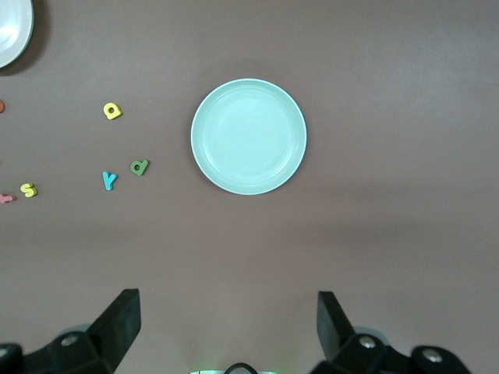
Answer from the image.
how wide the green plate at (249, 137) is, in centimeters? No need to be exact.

I'd put it at 20 cm.

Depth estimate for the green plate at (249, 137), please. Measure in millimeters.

About 539 mm from the camera.

